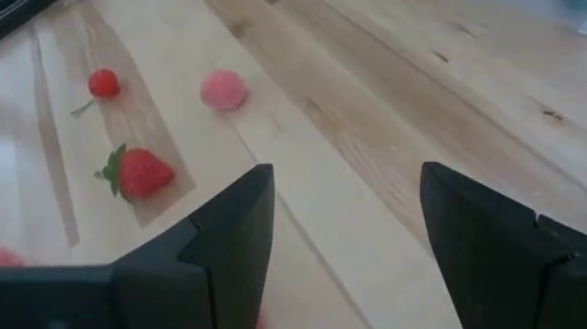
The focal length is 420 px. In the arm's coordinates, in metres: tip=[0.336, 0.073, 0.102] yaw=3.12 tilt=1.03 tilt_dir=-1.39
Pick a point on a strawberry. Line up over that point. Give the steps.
Strawberry: pixel (135, 172)
Spot straight below the gripper: (411, 286)
Error right in the image ≈ -0.168 m
Error up in the image ≈ 0.079 m
Image right, in the arm's axes = (cos(yaw), sin(yaw)) = (cos(3.12), sin(3.12)) = (-1.000, 0.022)
Image up, in the arm's axes = (-sin(yaw), cos(yaw)) = (-0.022, -1.000)
Move = error right × image right + error up × image up = -0.168 × (-1.000, 0.022) + 0.079 × (-0.022, -1.000) = (0.166, -0.083) m
Goal = tip + move = (0.336, 0.073) + (0.166, -0.083) = (0.502, -0.010) m
Length of the move = √(0.166² + (-0.083)²) = 0.186 m
Already lined up (within 0.02 m)? 0.186 ≥ 0.02, so no
